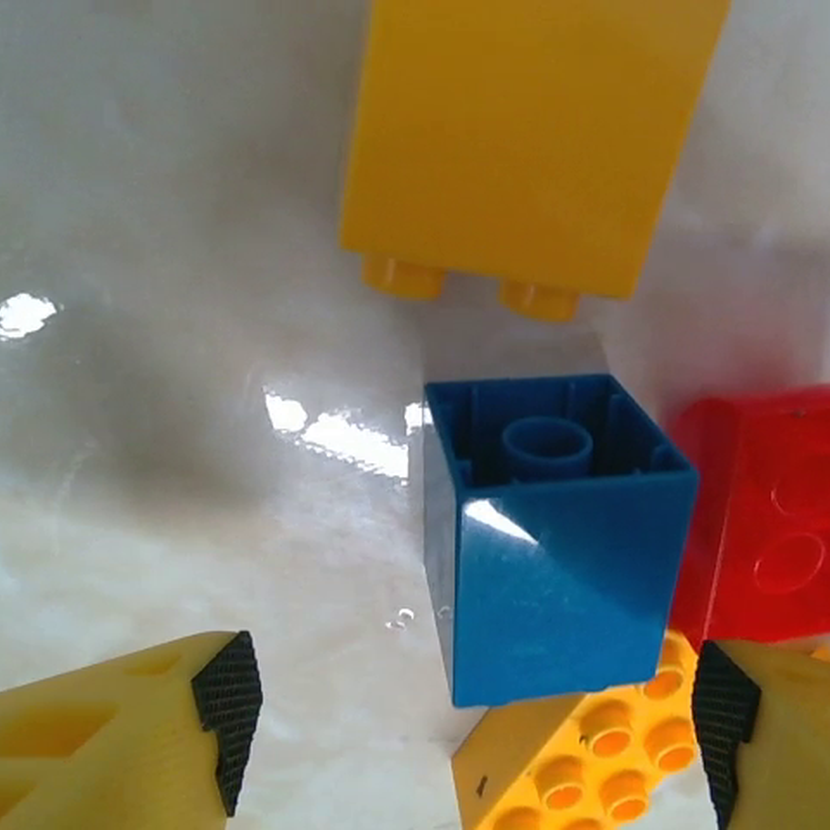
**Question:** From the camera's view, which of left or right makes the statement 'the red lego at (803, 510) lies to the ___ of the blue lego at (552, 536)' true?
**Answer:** right

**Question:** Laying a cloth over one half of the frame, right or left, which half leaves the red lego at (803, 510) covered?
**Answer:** right

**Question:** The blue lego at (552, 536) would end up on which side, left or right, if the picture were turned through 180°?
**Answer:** left

